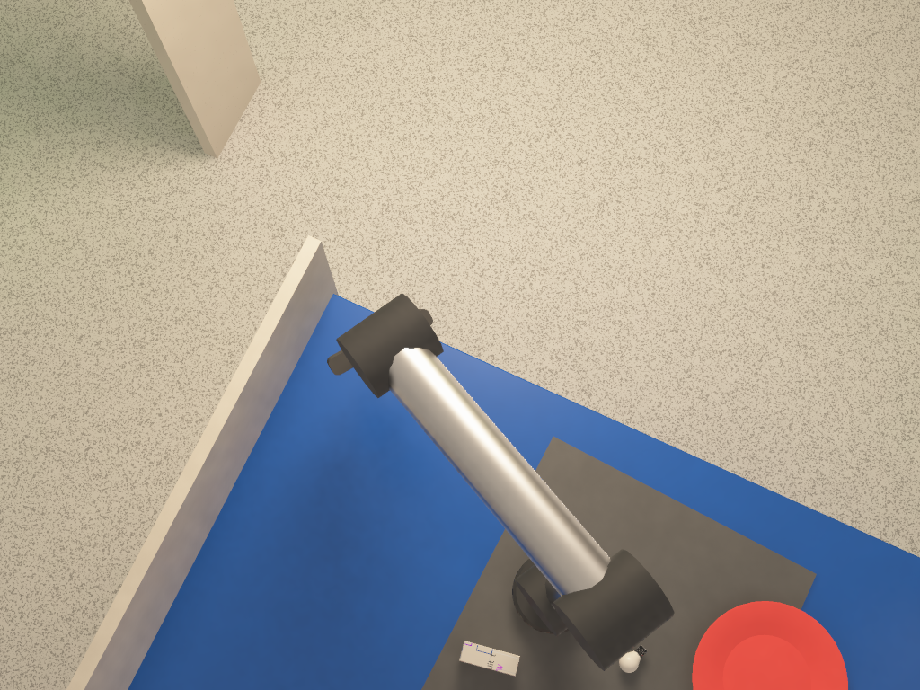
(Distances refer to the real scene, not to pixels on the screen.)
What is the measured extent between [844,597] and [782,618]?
103mm

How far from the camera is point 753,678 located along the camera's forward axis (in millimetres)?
1595

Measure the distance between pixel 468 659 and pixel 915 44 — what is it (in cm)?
187.2

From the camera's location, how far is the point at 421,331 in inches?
51.48

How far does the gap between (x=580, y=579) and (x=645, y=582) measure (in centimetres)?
6.8

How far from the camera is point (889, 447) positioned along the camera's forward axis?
234.7cm

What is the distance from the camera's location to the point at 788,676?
1596mm

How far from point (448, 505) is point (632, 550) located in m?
0.28

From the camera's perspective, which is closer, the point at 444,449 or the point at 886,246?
the point at 444,449

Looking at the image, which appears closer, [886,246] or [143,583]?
[143,583]

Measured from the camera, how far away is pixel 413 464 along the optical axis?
167.9cm

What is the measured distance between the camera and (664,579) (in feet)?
5.36

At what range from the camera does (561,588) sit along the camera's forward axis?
3.940ft

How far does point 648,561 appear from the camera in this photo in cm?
164.2

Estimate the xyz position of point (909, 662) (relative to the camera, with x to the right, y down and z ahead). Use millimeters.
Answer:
(648, 458, 1609)

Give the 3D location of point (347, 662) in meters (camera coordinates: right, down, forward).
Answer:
(-0.162, 0.456, 1.604)

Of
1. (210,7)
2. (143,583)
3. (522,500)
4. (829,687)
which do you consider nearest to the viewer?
(522,500)
